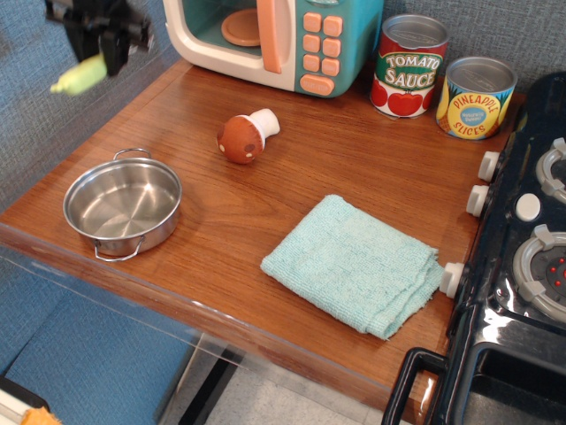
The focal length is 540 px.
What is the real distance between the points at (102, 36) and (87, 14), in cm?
2.1
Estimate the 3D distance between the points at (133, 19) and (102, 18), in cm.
2.6
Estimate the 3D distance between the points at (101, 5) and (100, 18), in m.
0.01
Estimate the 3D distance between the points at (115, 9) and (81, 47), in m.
0.05
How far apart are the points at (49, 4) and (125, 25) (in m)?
0.07
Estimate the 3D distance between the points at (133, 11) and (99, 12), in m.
0.03
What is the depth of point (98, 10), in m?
0.46
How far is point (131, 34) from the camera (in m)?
0.48
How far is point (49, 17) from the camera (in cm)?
49.0
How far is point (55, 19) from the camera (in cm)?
49.0
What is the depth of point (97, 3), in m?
0.45
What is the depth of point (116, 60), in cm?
49.3
